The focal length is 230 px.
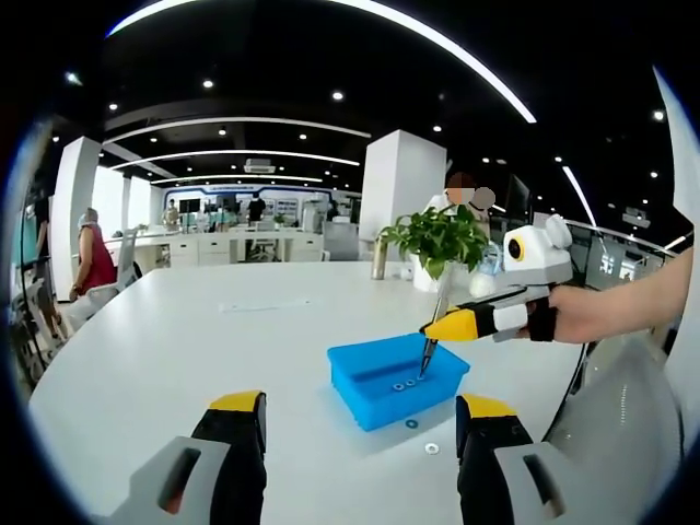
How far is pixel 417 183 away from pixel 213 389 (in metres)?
3.369

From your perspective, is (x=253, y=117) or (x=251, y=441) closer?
(x=251, y=441)

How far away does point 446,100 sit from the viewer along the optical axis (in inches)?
78.16

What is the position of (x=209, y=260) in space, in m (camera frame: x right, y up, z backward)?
(-1.749, 0.246, -2.168)

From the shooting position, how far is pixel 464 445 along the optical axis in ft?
0.225

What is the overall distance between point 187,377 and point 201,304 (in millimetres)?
318

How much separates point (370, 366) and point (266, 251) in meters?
4.469

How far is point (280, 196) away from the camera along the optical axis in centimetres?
469.2

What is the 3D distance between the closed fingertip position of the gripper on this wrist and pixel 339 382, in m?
0.183

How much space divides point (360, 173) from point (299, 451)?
5.352 metres

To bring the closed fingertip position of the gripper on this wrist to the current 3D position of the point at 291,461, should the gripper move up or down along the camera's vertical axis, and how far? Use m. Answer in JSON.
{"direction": "down", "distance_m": 0.127}

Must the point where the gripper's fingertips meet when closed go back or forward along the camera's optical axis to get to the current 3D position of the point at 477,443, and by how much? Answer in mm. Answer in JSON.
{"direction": "back", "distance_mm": 56}

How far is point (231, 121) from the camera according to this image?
8.445ft

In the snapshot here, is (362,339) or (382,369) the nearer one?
(382,369)

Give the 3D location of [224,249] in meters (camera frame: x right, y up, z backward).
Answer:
(-1.573, 0.368, -2.235)

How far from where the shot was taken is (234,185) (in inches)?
179.49

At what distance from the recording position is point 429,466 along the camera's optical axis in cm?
18.2

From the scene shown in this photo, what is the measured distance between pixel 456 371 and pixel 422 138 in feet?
12.044

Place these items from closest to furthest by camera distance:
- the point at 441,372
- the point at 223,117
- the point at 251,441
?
the point at 251,441, the point at 441,372, the point at 223,117

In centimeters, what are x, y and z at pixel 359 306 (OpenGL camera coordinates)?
(-1.5, -6.7, -63.6)

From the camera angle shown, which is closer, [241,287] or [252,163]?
[241,287]

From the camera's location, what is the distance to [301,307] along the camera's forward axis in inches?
23.02

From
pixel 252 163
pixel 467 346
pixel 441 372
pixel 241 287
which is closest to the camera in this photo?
pixel 441 372

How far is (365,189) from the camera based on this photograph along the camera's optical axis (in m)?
3.580

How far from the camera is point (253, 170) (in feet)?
14.556

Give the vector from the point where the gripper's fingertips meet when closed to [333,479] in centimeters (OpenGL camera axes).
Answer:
(-3.5, -13.5, -4.9)

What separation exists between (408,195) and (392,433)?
127.05 inches
